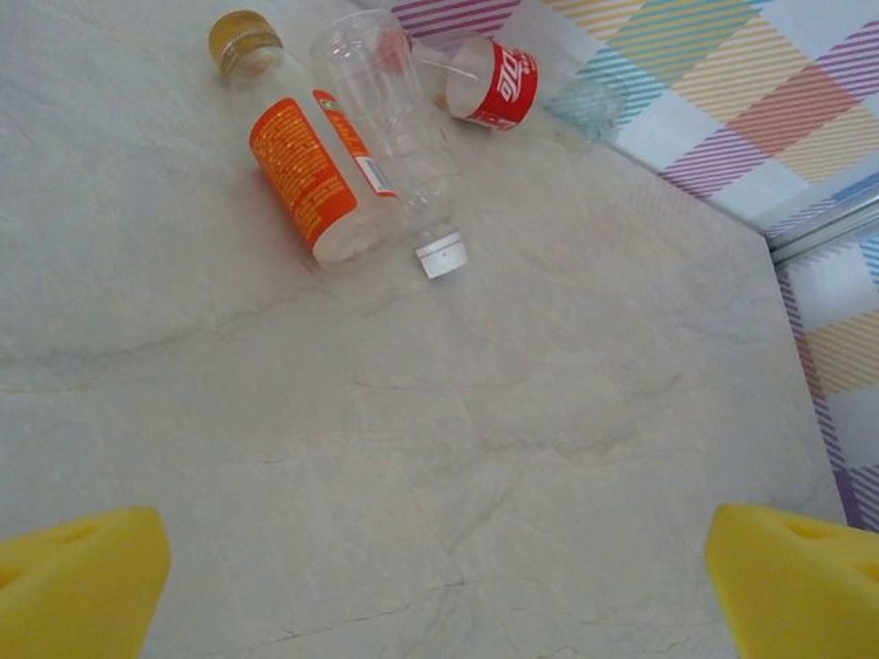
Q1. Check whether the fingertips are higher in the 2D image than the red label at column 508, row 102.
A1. No.

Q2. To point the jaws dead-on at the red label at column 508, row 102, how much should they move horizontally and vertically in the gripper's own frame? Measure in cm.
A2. Right: 6.0 centimeters, up: 4.9 centimeters.

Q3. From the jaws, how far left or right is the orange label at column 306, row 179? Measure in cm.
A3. Left: 6.6 centimeters.

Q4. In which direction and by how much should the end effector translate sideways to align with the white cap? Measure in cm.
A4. Right: 0.6 centimeters.

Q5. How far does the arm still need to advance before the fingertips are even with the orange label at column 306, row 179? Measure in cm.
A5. 22.2 centimeters.

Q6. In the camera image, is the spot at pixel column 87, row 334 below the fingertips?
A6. No.

